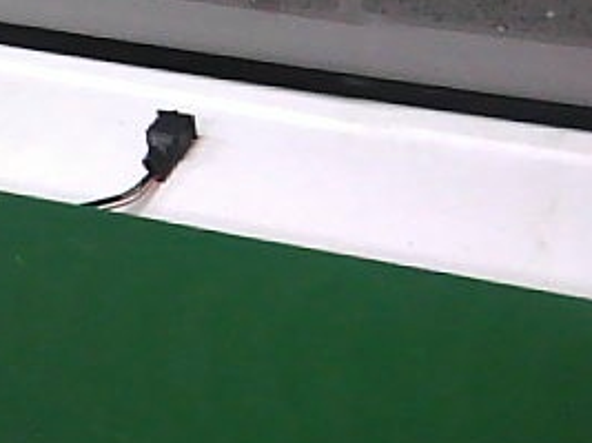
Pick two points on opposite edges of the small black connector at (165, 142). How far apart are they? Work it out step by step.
Physical span ≈ 3.6 cm
Edge pixels: (148, 171), (184, 114)
Apparent span = √((184 − 148)² + (171 − 114)²) = 67 px
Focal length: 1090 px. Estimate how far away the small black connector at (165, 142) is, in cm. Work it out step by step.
Distance = focal length × physical span / apparent span = 1090 × 3.6 / 67 = 58.6 cm
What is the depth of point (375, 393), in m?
0.36
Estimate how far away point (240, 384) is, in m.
0.37
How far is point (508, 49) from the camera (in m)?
0.53
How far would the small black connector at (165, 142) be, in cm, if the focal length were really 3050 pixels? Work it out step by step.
Distance = focal length × physical span / apparent span = 3050 × 3.6 / 67 = 163.9 cm
